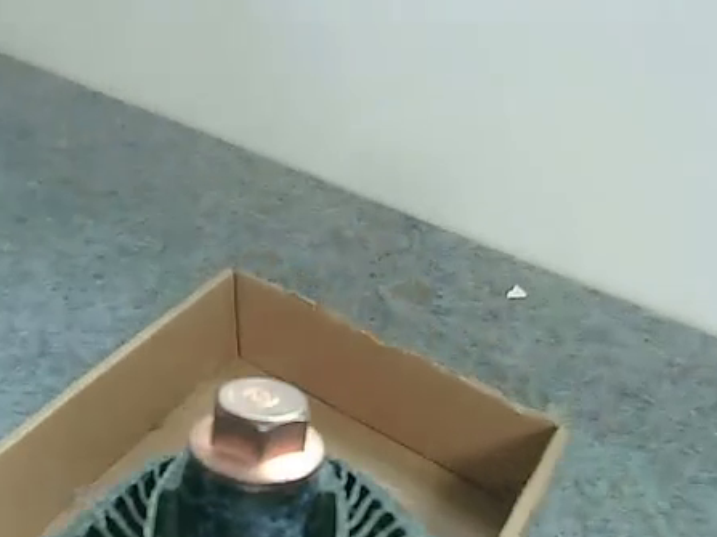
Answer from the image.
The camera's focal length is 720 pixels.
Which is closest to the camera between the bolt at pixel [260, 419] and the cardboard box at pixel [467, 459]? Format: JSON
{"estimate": "bolt"}
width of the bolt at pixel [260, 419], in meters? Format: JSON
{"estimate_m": 0.014}
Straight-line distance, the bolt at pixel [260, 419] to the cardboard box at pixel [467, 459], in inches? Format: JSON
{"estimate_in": 8.0}
